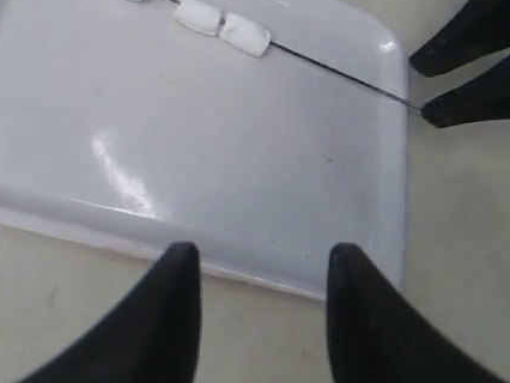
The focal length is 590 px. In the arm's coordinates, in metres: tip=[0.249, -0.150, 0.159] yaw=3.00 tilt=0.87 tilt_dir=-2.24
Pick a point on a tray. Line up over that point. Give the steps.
Tray: at (74, 117)
Spot straight below the gripper: (65, 320)
Gap right in the picture ≈ -0.007 m
Gap up in the picture ≈ 0.091 m
Picture right, in the arm's axes = (cos(yaw), sin(yaw)) = (cos(3.00), sin(3.00)) = (-0.990, 0.141)
Picture up, in the arm's axes = (-sin(yaw), cos(yaw)) = (-0.141, -0.990)
Move = gap right × picture right + gap up × picture up = -0.007 × (-0.990, 0.141) + 0.091 × (-0.141, -0.990) = (-0.006, -0.091) m
Target = tip + move = (0.249, -0.150) + (-0.006, -0.091) = (0.243, -0.241) m
Distance to move = √((-0.006)² + (-0.091)²) = 0.091 m
Already lined up (within 0.02 m)? 0.091 ≥ 0.02, so no
